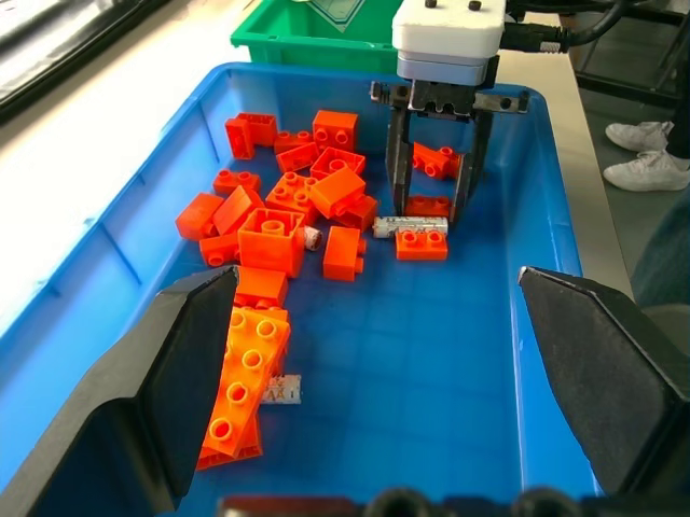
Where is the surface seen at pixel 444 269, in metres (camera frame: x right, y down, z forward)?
(0.059, 0.005, 0.250)

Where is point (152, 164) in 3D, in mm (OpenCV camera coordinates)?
(-106, -54, 235)

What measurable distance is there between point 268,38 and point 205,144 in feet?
0.303

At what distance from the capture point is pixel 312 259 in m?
0.256

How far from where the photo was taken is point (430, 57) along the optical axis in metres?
0.188

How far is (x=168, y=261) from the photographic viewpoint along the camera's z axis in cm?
25.3

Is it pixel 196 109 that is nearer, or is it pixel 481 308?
pixel 481 308

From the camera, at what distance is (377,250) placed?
260 mm

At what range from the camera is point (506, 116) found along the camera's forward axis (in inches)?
11.20

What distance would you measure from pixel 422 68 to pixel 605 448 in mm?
175

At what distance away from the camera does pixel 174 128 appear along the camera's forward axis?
9.93 inches

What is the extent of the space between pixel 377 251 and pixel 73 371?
16.8cm

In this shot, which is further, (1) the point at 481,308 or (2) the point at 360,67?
(2) the point at 360,67

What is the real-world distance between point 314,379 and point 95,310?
0.110 metres

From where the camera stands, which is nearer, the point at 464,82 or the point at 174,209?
the point at 464,82

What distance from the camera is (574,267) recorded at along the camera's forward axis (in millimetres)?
179

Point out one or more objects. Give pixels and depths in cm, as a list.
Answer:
- long orange brick (242,383): 17.6 cm

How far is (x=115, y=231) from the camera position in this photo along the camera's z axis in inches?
8.34
